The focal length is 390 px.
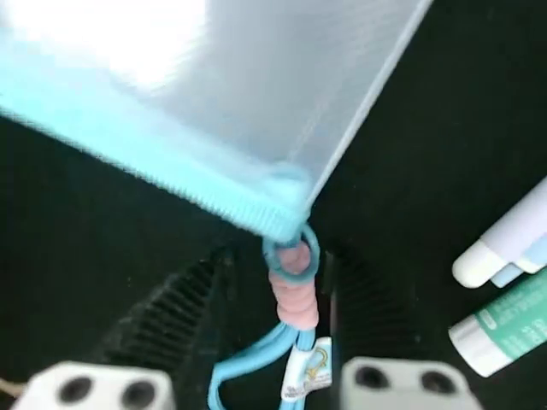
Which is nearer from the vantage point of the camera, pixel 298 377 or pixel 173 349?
pixel 173 349

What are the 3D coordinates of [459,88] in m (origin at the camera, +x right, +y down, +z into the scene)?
(0.056, -0.033, 0.115)

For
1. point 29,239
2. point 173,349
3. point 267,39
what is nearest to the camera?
point 173,349

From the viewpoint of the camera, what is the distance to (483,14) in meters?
0.107

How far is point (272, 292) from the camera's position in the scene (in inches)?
5.96

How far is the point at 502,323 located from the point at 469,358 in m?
0.019

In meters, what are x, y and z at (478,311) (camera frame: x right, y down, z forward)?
(0.080, 0.042, 0.149)

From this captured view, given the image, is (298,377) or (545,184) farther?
(298,377)

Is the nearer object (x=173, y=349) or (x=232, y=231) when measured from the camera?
(x=173, y=349)

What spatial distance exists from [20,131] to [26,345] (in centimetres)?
9.8

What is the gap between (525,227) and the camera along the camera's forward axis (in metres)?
0.127

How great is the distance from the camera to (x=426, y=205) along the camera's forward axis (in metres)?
0.132

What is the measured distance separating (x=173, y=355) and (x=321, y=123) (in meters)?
0.079

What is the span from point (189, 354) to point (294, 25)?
0.091 m

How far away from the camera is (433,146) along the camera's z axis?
0.405 feet

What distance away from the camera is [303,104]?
0.396ft

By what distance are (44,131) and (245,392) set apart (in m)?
0.137

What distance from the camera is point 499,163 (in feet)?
0.410

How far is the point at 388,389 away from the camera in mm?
75

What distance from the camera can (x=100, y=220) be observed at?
0.459 feet

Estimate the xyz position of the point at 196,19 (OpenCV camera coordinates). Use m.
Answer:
(-0.021, -0.052, 0.111)

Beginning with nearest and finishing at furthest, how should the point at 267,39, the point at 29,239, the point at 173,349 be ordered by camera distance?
the point at 173,349
the point at 267,39
the point at 29,239

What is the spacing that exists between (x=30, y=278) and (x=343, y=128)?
13.2 cm
